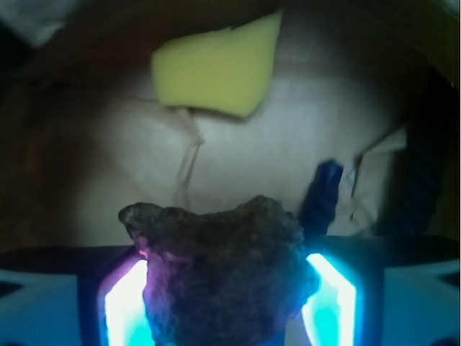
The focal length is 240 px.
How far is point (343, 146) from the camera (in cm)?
13.4
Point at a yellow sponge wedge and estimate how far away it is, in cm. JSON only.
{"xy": [215, 70], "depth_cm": 11.8}
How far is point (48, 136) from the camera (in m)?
0.131
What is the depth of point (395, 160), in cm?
13.1
